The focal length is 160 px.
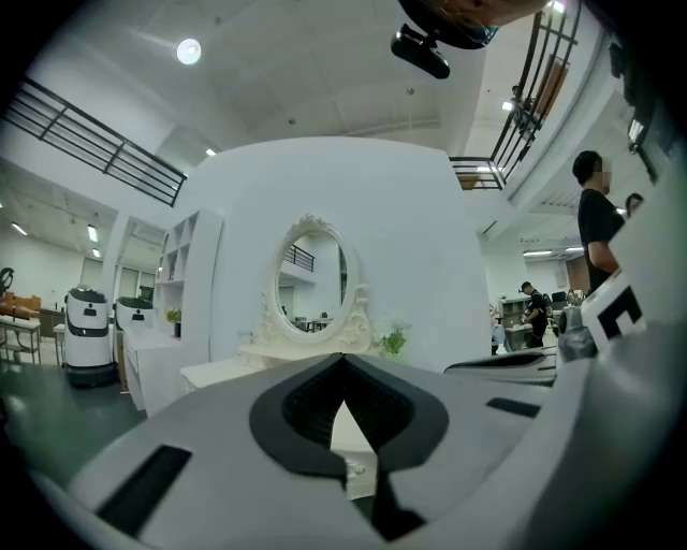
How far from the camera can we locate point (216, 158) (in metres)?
1.80

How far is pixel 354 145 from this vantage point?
3.373 feet

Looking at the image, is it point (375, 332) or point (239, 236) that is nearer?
point (375, 332)

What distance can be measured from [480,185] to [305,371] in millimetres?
4076

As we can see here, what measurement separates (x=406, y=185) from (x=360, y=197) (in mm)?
282

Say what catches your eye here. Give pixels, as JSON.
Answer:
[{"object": "small knob", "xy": [361, 469]}]

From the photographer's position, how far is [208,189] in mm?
1568

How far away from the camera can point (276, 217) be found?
3.497 ft

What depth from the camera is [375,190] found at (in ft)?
2.92

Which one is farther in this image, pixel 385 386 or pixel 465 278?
pixel 465 278

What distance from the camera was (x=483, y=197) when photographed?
92.85 inches

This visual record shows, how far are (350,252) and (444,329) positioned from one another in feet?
1.89

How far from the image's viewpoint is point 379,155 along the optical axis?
0.95 m

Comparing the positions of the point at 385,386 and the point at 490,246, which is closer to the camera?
the point at 385,386

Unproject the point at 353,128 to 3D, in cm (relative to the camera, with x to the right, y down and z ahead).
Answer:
(29.8, -421.8, 376.5)

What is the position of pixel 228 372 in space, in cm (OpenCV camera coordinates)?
(-54.6, 46.9, 60.1)

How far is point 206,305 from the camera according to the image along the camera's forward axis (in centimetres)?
107.0

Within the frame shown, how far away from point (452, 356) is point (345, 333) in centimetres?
51.1
